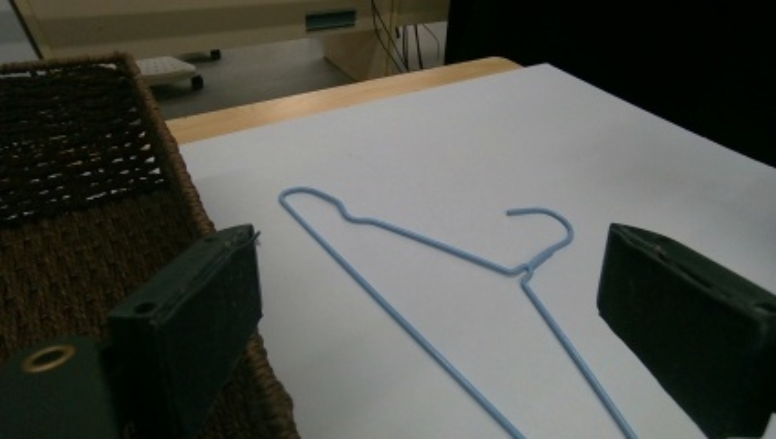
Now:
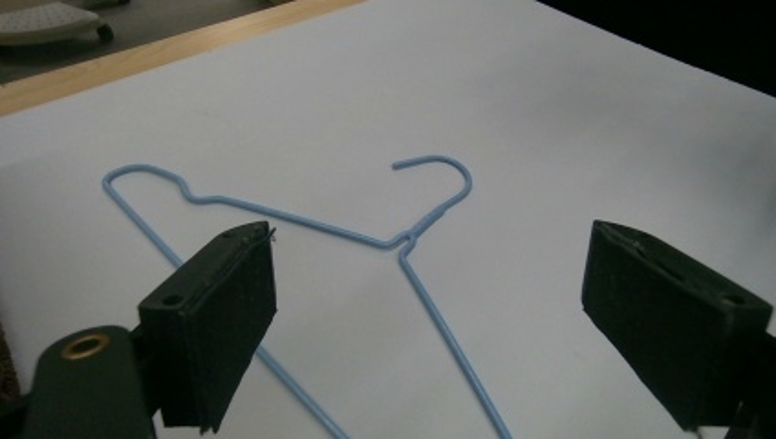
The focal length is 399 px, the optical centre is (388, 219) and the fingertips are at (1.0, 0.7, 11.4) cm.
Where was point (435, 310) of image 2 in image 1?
[557, 327]
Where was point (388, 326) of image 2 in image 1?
[519, 335]
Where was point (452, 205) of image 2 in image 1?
[559, 249]
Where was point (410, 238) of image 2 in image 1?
[529, 270]
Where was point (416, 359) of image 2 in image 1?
[544, 362]
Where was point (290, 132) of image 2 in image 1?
[420, 176]
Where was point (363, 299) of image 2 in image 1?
[496, 311]
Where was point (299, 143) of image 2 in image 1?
[429, 186]
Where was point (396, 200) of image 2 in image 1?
[512, 239]
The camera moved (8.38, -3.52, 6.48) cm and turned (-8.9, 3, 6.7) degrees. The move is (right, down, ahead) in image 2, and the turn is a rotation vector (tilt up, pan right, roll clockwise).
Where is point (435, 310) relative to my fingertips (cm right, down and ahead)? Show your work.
Same point in image 1: (557, 327)
Lens distortion: small
Corrected for the turn = (557, 327) rotated by (8.9, -3, -6.7) degrees = (536, 243)
Disparity in x = 536 - 435 = 101 px
Pixels from centre = 536 - 388 = 148 px
Depth = (focal length × move right - pixels from centre × move ahead) / disparity = (399 × 8.38 - 148 × 6.48) / 101 = (3343.62 - 959.04) / 101 = 2384.58 / 101 = 23.6 cm
Right of the camera = (x - centre x) × depth / focal length = (435 - 388) × 23.6 / 399 = 2.8 cm
Down from the camera = (y - centre y) × depth / focal length = (310 - 219) × 23.6 / 399 = 5.4 cm
Offset = (right, down, depth) - fingertips = (2.8, 5.4, 23.6) - (1.0, 0.7, 11.4) = (1.8, 4.7, 12.2) cm
Would closing now pinch that exact spot? no
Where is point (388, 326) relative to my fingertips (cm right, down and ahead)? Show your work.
Same point in image 1: (519, 335)
Lens distortion: small
Corrected for the turn = (519, 335) rotated by (8.9, -3, -6.7) degrees = (501, 255)
Disparity in x = 501 - 388 = 113 px
Pixels from centre = 501 - 388 = 113 px
Depth = (focal length × move right - pixels from centre × move ahead) / disparity = (399 × 8.38 - 113 × 6.48) / 113 = (3343.62 - 732.24) / 113 = 2611.38 / 113 = 23.1 cm
Right of the camera = (x - centre x) × depth / focal length = (388 - 388) × 23.1 / 399 = 0.0 cm
Down from the camera = (y - centre y) × depth / focal length = (326 - 219) × 23.1 / 399 = 6.2 cm
Offset = (right, down, depth) - fingertips = (0.0, 6.2, 23.1) - (1.0, 0.7, 11.4) = (-1.0, 5.5, 11.7) cm
Would closing now pinch that exact spot? no
